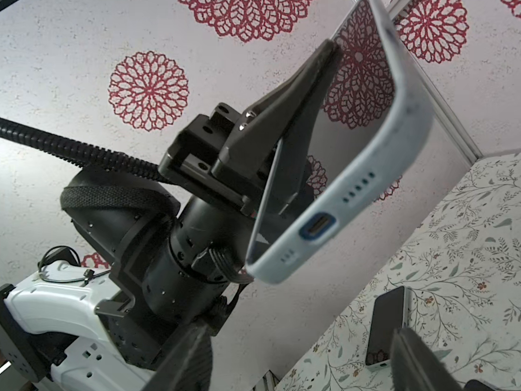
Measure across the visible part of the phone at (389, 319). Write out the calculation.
True span ≈ 14.1 cm
Edges: (382, 366), (395, 288)
Span in pixels = √((395 - 382)² + (366 - 288)²) = 79 px
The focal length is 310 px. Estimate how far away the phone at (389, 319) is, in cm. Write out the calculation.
Distance = focal length × true span / span in pixels = 310 × 14.1 / 79 = 55.3 cm
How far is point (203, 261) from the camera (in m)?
0.203
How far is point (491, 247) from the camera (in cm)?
52.2
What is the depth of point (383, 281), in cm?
67.3
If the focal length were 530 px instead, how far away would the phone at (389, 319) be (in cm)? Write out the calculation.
Distance = focal length × true span / span in pixels = 530 × 14.1 / 79 = 94.6 cm
